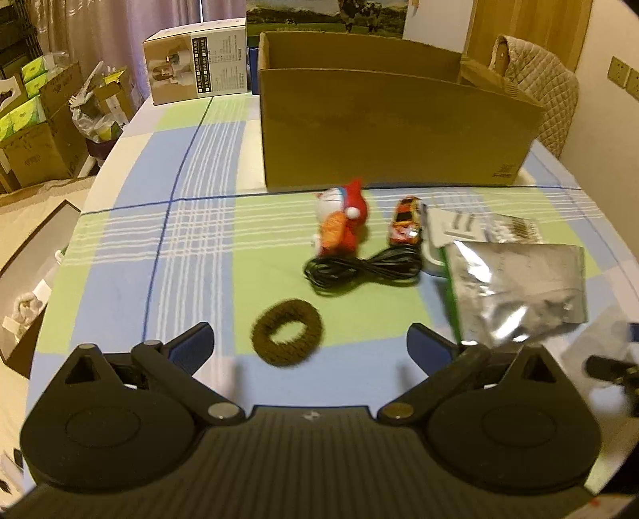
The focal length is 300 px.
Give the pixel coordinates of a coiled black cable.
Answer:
(362,269)

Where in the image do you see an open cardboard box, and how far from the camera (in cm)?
(391, 127), 26.1 cm

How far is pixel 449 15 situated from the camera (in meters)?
0.596

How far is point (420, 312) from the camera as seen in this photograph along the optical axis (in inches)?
8.73

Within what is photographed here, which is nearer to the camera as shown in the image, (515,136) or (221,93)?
(515,136)

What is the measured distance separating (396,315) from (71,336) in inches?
10.72

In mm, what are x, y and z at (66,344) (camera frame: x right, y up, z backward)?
(-206, -77, -179)

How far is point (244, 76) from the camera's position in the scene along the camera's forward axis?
0.454 metres

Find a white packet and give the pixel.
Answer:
(459, 227)

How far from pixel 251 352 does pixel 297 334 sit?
0.115 ft

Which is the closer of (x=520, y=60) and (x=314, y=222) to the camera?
(x=314, y=222)

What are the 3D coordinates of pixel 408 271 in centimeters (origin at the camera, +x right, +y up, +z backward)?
(7.8, -1.5, -23.2)

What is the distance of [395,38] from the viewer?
0.357 m

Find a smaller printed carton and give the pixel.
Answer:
(198, 67)

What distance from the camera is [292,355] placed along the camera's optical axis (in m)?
0.186

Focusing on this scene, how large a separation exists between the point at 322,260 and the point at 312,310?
41mm

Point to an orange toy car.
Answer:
(406, 221)

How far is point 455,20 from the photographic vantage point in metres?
0.580

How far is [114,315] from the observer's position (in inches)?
8.04

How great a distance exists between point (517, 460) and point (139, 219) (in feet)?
1.087

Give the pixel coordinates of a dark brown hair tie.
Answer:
(286,337)

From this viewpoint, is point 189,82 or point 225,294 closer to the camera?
point 225,294

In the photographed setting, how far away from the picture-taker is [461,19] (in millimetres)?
551
